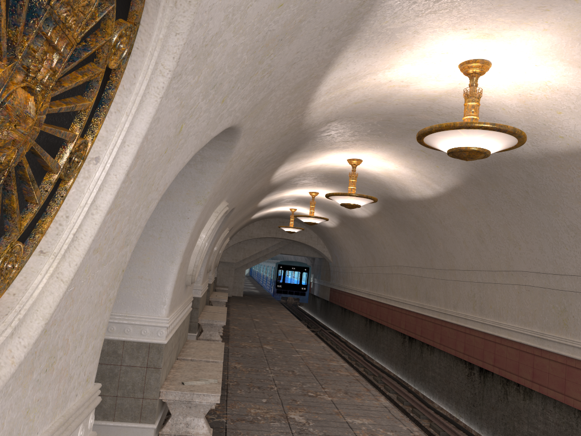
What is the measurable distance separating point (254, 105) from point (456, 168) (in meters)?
5.55

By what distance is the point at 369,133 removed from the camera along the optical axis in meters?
7.66

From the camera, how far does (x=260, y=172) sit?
307 inches

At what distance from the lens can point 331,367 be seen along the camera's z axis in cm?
969

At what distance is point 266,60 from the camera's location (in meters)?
2.78

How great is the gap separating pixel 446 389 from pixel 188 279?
7.53 metres

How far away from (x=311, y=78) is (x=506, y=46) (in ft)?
6.10

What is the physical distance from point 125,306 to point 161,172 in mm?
3071

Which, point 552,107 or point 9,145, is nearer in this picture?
point 9,145

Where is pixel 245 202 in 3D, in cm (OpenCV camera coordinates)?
(-98, -33, 1093)

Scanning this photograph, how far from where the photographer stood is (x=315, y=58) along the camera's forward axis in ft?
11.8

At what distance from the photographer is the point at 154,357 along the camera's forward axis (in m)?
4.99

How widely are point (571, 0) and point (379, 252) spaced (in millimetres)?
12662

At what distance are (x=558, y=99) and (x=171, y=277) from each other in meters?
4.36

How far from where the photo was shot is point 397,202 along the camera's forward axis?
38.8 ft

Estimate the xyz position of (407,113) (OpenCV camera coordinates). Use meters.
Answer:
(1.53, -1.37, 6.62)

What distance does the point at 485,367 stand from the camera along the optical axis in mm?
9590

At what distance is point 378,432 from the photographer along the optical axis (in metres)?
6.03

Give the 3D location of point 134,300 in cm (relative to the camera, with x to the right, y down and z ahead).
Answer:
(-156, 82, 502)

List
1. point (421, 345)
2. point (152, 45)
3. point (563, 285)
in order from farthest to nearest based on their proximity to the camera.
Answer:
point (421, 345) > point (563, 285) > point (152, 45)

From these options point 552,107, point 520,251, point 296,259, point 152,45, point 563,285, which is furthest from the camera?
point 296,259

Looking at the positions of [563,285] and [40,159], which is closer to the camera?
[40,159]

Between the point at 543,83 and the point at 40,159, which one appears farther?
the point at 543,83
